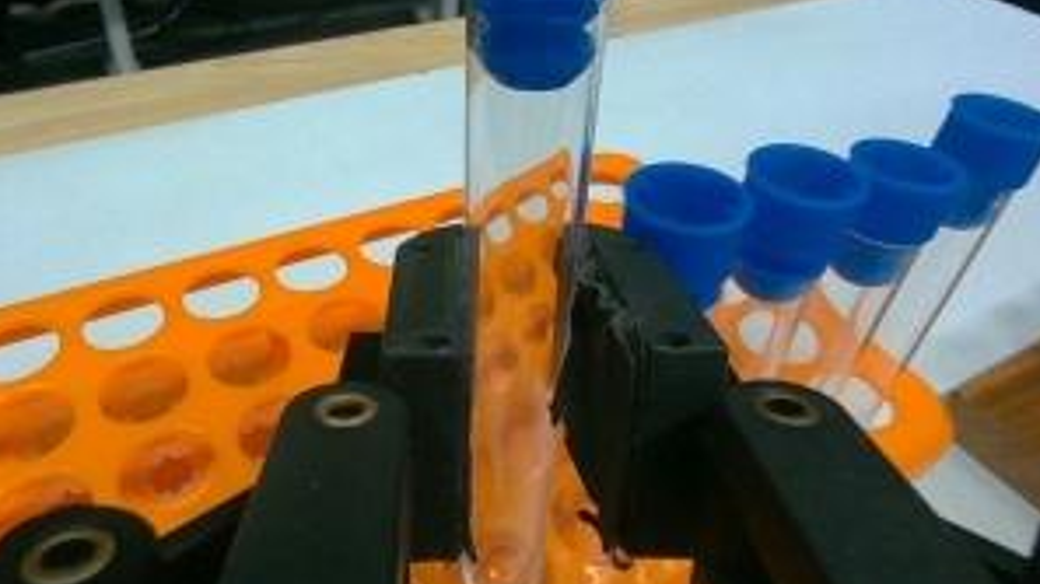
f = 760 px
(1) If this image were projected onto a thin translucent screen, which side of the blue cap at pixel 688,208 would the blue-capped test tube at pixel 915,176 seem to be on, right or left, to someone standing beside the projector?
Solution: Right.
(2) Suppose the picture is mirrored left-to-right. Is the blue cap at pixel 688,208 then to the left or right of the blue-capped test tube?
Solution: Right.
